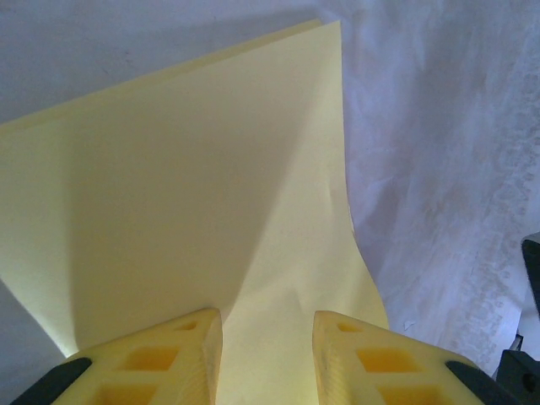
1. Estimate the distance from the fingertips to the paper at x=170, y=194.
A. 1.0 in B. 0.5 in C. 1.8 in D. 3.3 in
C.
